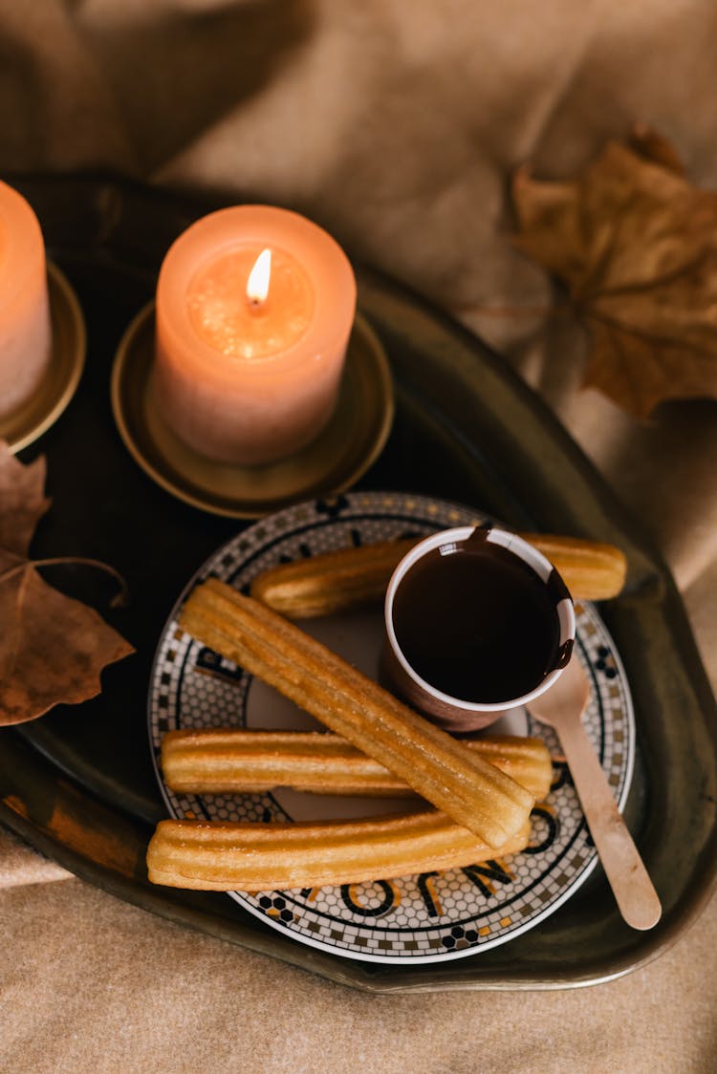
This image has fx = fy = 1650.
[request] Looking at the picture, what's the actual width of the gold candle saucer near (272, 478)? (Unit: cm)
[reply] 10.3 cm
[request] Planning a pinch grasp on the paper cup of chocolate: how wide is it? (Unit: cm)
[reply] 6.4 cm
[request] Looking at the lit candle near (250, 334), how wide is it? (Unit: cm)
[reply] 6.8 cm
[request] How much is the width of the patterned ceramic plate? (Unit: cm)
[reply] 16.9 cm
